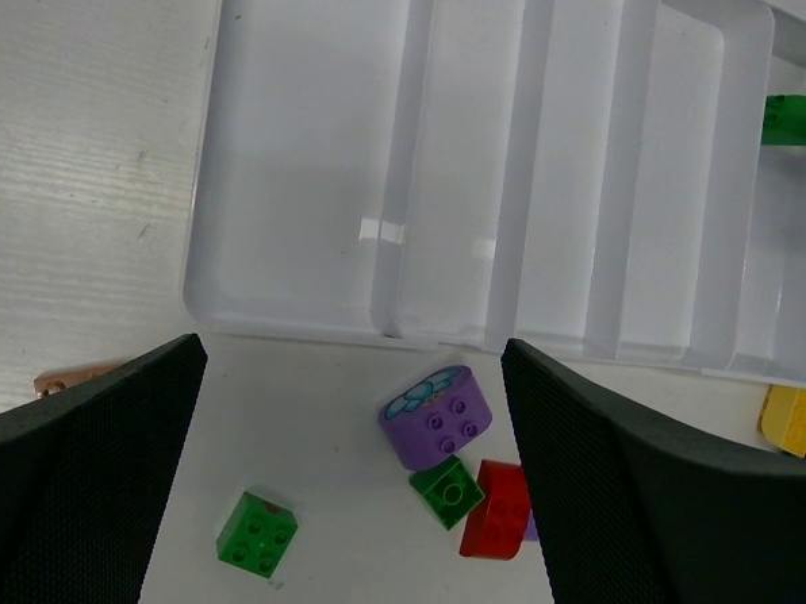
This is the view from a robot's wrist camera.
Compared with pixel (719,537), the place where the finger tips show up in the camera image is higher.
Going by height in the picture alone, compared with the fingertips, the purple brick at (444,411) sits lower.
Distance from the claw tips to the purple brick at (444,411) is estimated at 15.9 centimetres.
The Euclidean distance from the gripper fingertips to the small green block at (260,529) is 18.0 centimetres.
